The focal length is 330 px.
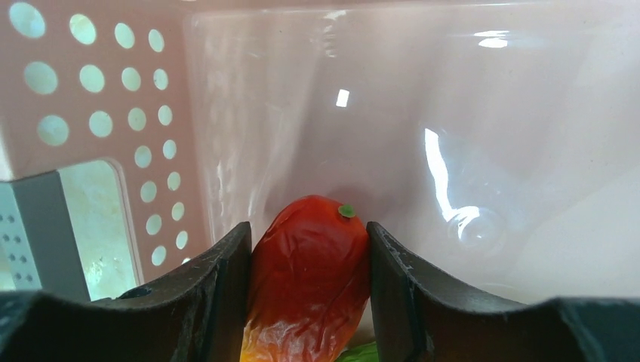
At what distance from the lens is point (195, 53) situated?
0.146 meters

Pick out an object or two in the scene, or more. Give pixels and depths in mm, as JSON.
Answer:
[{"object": "pink basket", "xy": [468, 136], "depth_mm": 135}, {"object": "mango", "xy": [309, 279], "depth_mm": 121}]

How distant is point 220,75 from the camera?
0.491ft

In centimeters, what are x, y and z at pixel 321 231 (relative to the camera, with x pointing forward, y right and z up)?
(12.4, 0.0, -1.8)

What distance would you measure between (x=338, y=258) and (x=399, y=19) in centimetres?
9.6

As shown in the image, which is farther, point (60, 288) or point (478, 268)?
point (478, 268)

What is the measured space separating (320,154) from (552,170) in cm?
9.7

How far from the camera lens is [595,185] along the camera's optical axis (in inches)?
5.13

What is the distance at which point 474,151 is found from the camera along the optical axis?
136mm

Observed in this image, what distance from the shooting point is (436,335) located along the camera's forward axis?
0.066 m

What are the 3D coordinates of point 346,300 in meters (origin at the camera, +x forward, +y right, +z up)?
(0.122, 0.010, -0.044)

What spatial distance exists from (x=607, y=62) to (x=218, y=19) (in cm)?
15.4

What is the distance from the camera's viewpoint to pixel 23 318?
0.113 ft

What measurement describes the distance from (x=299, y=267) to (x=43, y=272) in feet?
0.259

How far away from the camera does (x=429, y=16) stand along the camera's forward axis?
4.94 inches

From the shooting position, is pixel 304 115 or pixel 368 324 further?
pixel 368 324

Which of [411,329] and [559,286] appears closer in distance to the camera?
[411,329]

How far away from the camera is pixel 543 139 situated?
130mm
